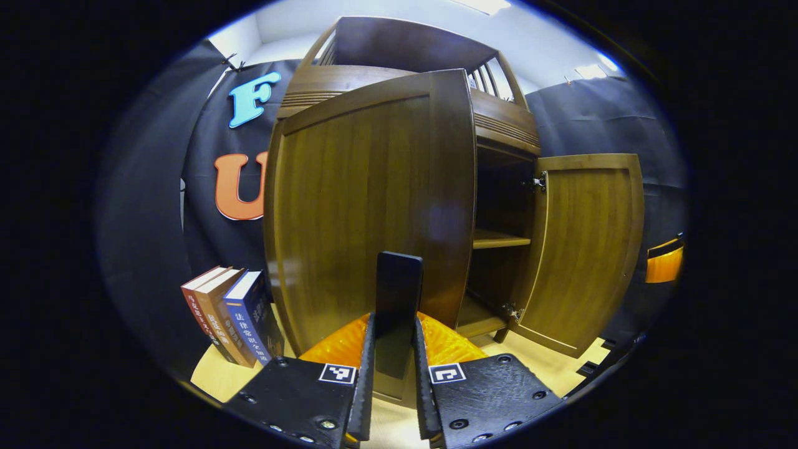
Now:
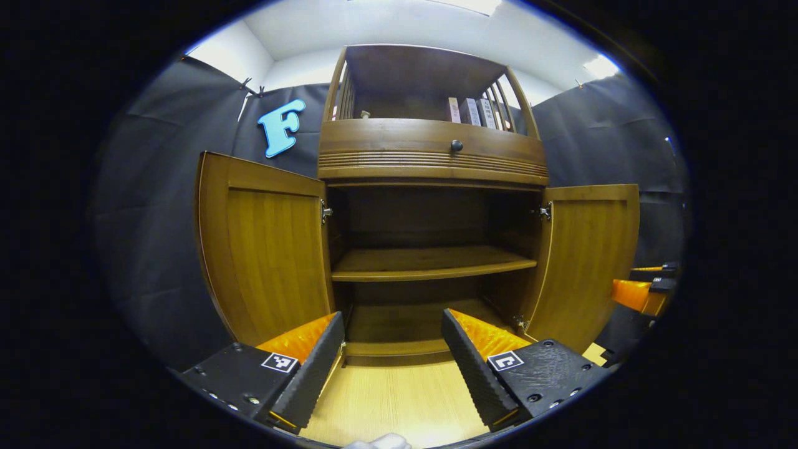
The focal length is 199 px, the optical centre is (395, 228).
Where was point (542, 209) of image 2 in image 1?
[535, 180]
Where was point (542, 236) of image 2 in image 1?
[536, 209]
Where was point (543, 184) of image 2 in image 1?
[535, 154]
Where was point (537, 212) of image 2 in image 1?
[529, 183]
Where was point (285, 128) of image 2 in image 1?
[255, 99]
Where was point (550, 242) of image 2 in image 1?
[546, 215]
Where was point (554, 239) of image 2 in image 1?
[551, 212]
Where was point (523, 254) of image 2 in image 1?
[513, 232]
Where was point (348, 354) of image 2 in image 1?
hidden
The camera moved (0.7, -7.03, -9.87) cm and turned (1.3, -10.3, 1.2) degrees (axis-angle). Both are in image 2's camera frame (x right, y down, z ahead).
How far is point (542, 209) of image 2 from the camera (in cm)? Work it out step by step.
Match in image 1: (535, 180)
Lens distortion: too large to triangulate
Depth ≈ 39.4 cm
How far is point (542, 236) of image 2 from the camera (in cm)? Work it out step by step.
Match in image 1: (536, 209)
Lens distortion: too large to triangulate
Depth ≈ 40.8 cm
